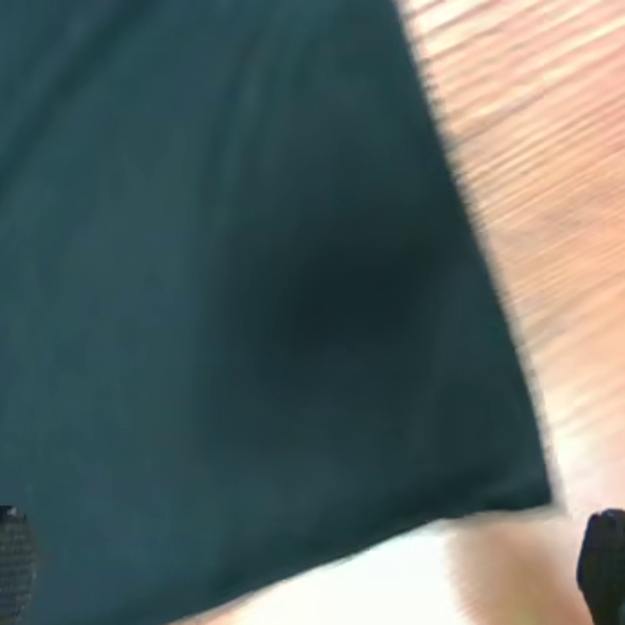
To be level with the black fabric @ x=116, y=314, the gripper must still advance 170mm.
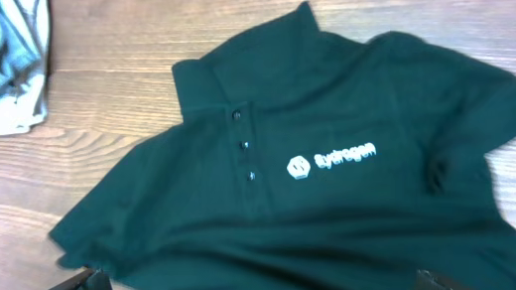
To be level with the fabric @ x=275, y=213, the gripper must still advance 232mm.
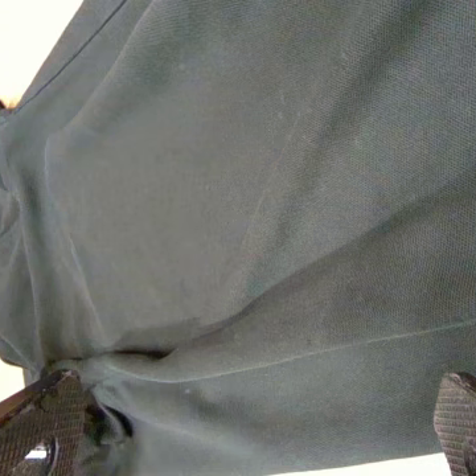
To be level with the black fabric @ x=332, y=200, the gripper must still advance 99mm.
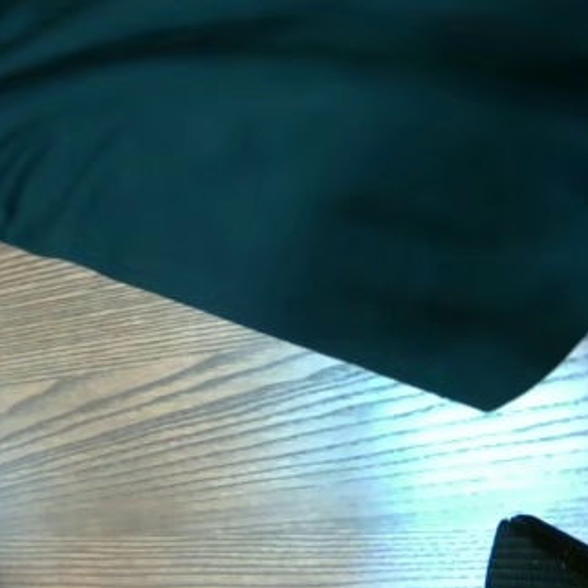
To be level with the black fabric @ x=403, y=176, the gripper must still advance 172mm.
